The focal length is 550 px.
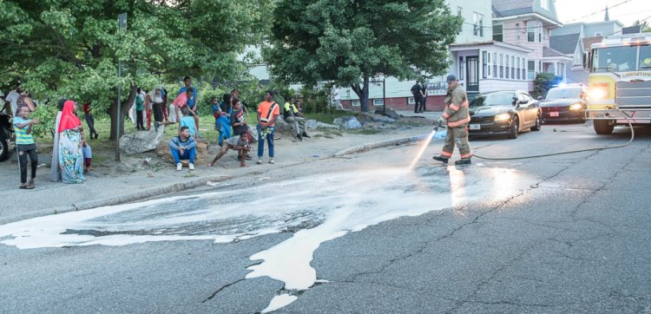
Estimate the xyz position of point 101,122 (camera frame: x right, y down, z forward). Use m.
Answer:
(-9.10, -1.39, 22.36)

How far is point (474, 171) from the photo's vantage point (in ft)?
33.3

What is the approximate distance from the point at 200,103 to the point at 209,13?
683 inches

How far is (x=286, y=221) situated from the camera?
6715 millimetres

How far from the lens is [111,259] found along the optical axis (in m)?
5.45

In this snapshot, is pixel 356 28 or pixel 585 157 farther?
pixel 356 28

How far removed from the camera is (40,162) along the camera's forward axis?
1210cm

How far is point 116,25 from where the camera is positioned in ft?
35.8

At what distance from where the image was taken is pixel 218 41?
13031 mm

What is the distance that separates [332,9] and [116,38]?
10.6 metres

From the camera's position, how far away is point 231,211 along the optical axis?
24.6 feet

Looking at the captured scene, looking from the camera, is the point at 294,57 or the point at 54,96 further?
the point at 294,57

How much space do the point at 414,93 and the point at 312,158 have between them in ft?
55.6

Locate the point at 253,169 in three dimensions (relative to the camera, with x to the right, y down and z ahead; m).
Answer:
(-1.59, 0.28, 12.09)

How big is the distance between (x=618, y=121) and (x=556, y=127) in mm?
5703

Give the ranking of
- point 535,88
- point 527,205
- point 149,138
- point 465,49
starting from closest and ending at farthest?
point 527,205 → point 149,138 → point 465,49 → point 535,88

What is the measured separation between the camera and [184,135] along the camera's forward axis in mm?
11797

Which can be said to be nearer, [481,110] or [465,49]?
[481,110]

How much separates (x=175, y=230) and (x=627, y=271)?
4.72 metres

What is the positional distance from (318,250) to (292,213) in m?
1.75

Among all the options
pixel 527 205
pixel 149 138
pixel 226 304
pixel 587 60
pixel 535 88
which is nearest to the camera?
pixel 226 304

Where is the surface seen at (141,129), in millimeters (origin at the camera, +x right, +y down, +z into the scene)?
(-5878, -875, 17656)

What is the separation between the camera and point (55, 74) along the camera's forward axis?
11.4 metres
